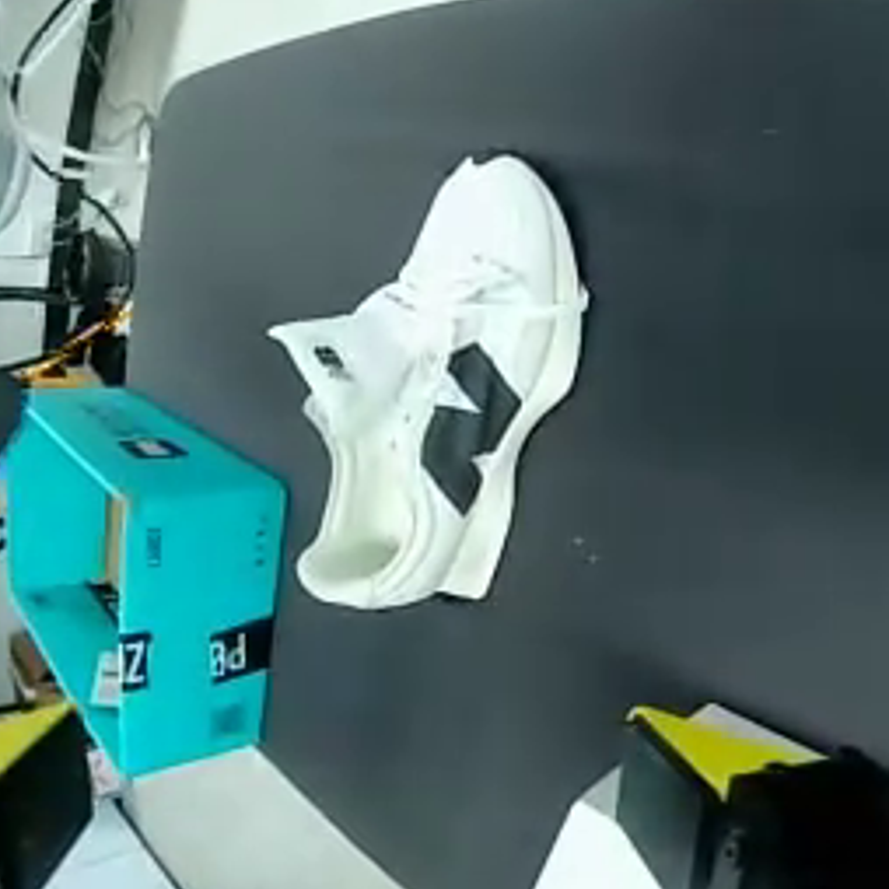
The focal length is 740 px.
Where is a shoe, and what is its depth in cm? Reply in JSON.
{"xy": [435, 383], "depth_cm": 40.2}
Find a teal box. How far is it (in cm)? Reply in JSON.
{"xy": [145, 530], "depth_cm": 57.2}
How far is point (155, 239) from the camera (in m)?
0.850
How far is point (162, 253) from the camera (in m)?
0.834
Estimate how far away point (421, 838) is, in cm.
54.7
